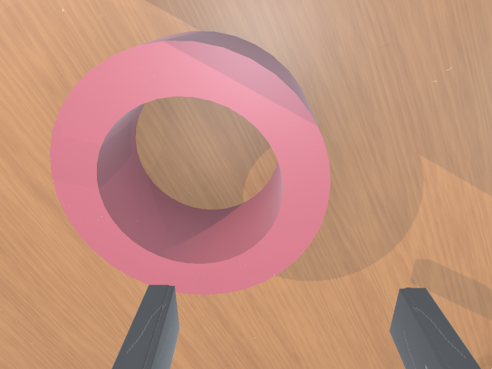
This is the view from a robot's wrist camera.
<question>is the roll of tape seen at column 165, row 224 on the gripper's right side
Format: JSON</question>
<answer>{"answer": false}</answer>
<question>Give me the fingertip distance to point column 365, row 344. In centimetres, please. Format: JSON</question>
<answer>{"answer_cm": 17.6}</answer>
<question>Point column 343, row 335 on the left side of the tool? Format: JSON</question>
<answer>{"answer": false}</answer>
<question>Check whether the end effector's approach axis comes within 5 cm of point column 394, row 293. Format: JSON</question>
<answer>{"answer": false}</answer>
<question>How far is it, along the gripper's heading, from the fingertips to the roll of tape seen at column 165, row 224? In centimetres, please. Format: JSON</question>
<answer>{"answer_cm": 7.5}</answer>
